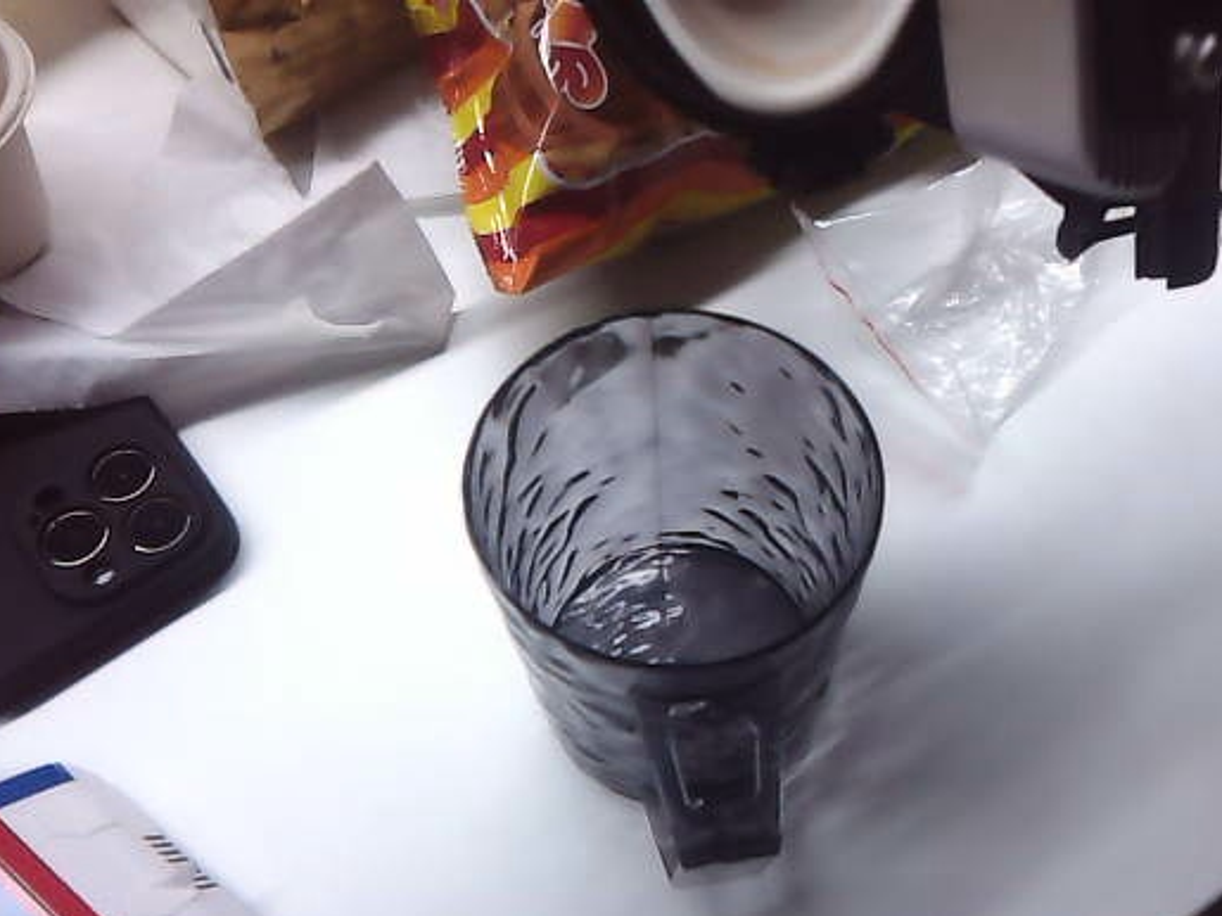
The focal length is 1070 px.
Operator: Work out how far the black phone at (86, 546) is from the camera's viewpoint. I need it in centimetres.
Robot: 27.5 centimetres.
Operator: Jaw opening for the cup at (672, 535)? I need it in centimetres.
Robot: 7.0 centimetres.
